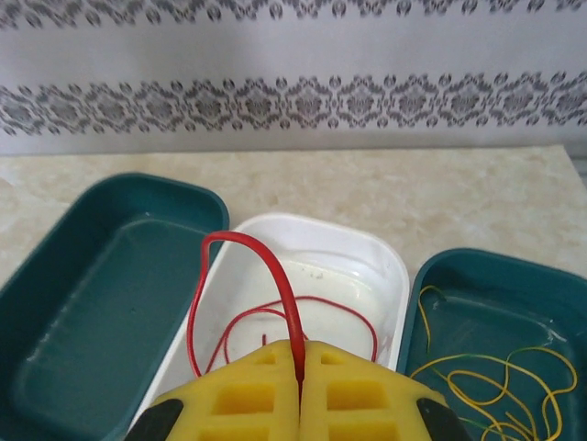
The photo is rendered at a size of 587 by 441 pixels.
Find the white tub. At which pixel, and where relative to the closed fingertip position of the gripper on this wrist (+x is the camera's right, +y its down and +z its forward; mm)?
(321, 223), offset (25, -36, 236)

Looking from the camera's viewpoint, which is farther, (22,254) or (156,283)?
(22,254)

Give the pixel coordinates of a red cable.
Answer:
[240,241]

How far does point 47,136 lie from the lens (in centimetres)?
46.9

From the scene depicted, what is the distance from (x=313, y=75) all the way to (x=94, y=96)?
0.843 ft

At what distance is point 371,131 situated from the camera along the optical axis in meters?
0.451

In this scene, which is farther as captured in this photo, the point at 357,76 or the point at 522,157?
the point at 522,157

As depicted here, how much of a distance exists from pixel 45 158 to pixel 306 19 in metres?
0.397

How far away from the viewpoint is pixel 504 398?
295 millimetres

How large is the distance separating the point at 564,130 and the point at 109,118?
56.2cm

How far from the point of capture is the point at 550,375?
30.4cm

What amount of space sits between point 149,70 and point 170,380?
1.039 feet

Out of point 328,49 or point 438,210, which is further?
point 438,210

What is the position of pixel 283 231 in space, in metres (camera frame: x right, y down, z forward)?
(-0.009, 0.006, 0.349)

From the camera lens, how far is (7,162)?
49.1cm

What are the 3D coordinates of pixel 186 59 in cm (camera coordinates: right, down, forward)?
(-11.3, -17.5, 37.9)

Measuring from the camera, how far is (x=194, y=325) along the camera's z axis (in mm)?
292

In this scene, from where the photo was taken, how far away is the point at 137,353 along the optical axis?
333 mm

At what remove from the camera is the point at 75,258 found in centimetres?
36.5
